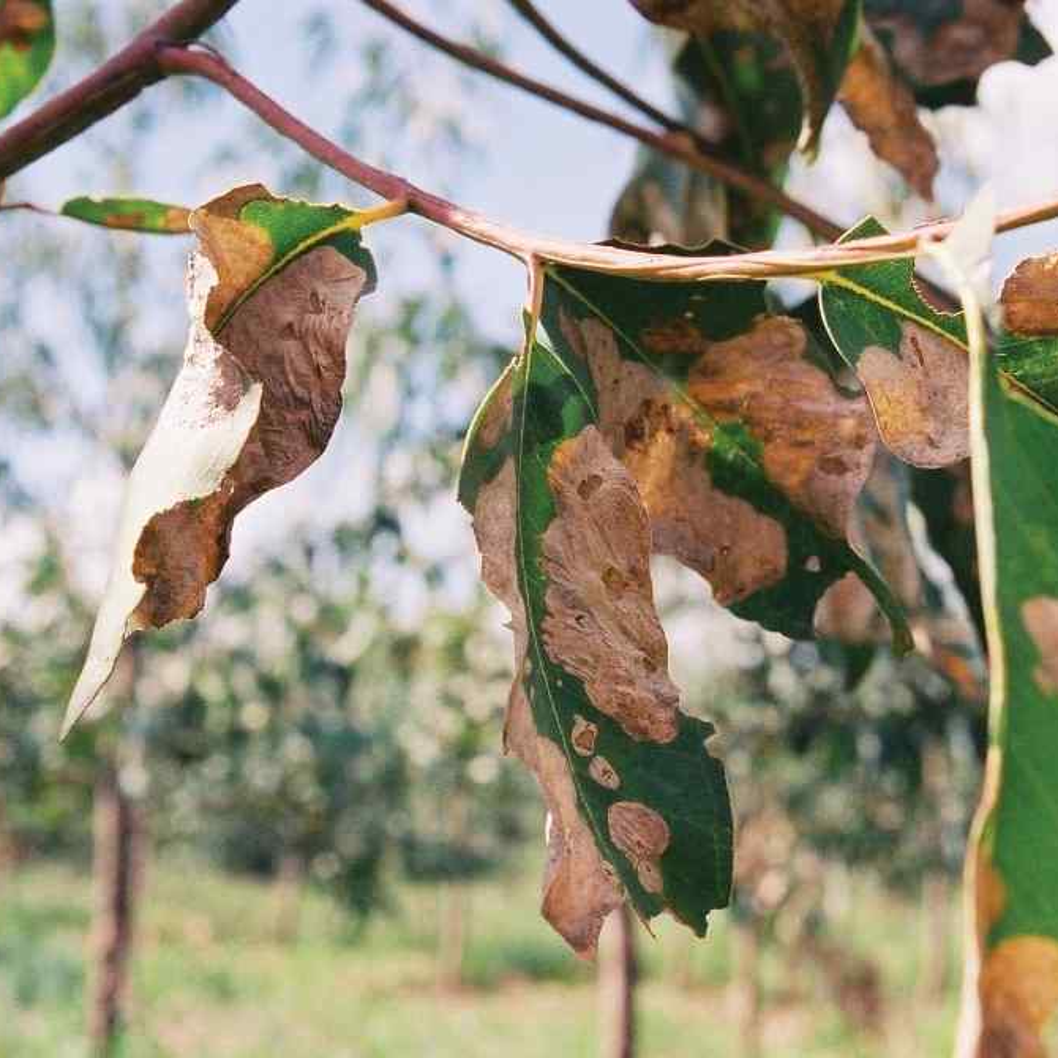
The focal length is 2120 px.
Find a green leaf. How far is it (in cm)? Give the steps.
Position in the image: (592, 660)
Edge pixels: (526, 319), (649, 916)
Size in the image = √((649 − 526)² + (916 − 319)²) = 610 px
True size ≈ 12.7 cm
Distance from the camera = focal length × true size ÷ size in the image = 2120 × 12.7 ÷ 610 = 44.1 cm
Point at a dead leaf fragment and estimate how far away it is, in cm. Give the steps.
Position in the image: (226, 433)
Edge pixels: (65, 727), (316, 248)
Size in the image = √((316 − 65)² + (727 − 248)²) = 541 px
True size ≈ 10.2 cm
Distance from the camera = focal length × true size ÷ size in the image = 2120 × 10.2 ÷ 541 = 40.0 cm
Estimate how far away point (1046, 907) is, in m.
0.311
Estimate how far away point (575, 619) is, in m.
0.439
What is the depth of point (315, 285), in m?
0.421
